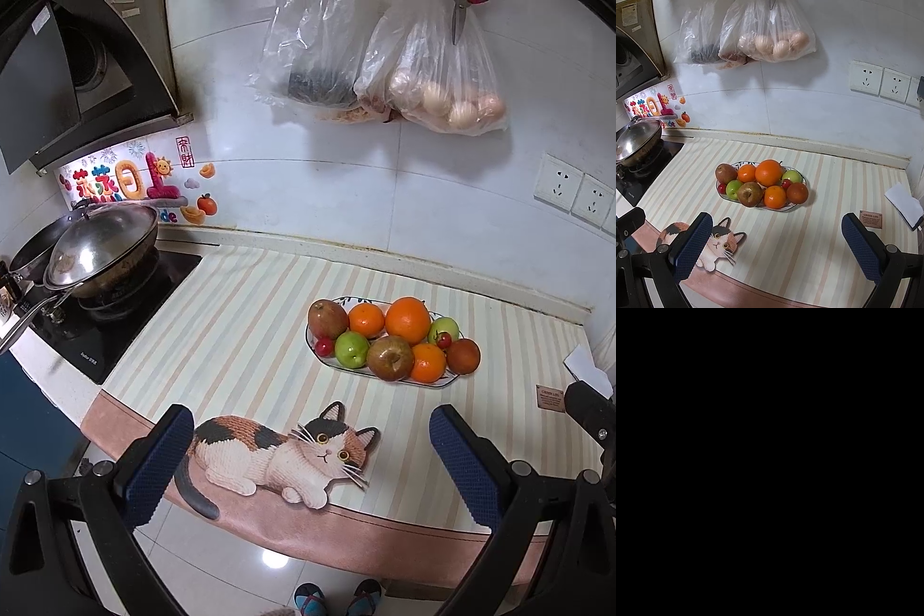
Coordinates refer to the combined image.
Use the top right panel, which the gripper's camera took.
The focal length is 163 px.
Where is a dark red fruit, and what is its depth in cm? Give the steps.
Pixel: (797, 193)
Edges: (786, 193), (808, 193)
Apparent span = 808 − 786 = 22 px
Actual span ≈ 5.5 cm
Distance = focal length × actual span ÷ apparent span = 163 × 5.5 ÷ 22 = 40.8 cm
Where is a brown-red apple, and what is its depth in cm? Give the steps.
Pixel: (750, 194)
Edges: (741, 185), (759, 203)
Apparent span = √((759 − 741)² + (203 − 185)²) = 25 px
Actual span ≈ 6.1 cm
Distance = focal length × actual span ÷ apparent span = 163 × 6.1 ÷ 25 = 39.8 cm
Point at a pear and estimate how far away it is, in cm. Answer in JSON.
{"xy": [726, 173], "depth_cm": 45.7}
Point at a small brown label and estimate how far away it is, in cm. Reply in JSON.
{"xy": [870, 219], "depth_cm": 38.2}
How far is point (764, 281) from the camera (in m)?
0.30
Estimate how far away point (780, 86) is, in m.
0.45
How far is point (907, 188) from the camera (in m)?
0.43
